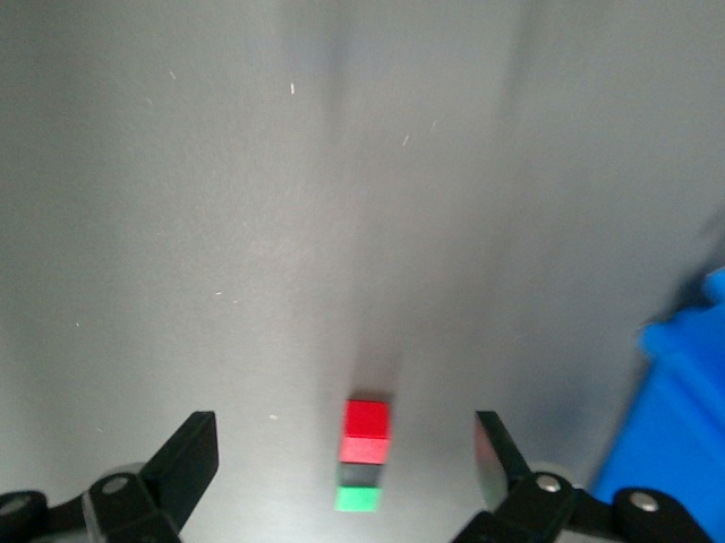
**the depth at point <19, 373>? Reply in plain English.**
Point <19, 373> appears at a camera distance of 12.9 in.

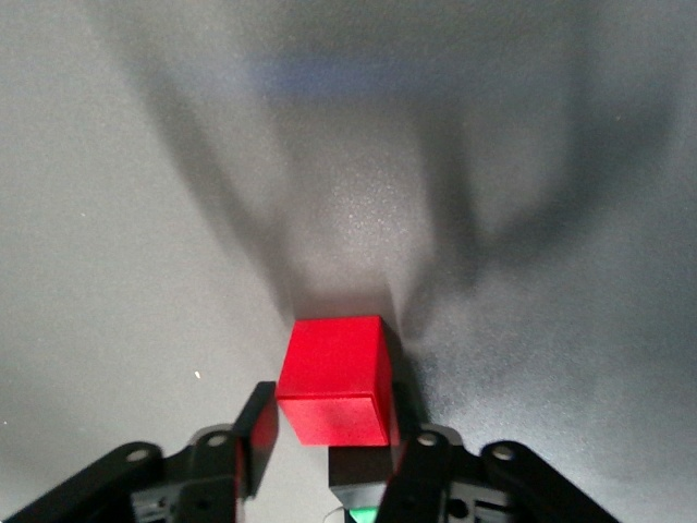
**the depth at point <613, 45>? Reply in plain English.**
Point <613, 45> appears at a camera distance of 3.9 in.

